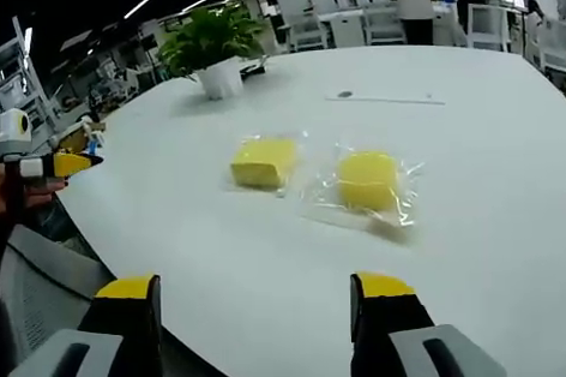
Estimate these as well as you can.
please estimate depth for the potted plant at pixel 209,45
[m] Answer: 0.733 metres.
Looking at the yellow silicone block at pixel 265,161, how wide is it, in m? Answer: 0.098 metres.
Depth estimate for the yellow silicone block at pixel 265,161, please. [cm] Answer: 37.9 centimetres.
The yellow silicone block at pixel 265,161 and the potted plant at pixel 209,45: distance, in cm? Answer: 54.3 centimetres.
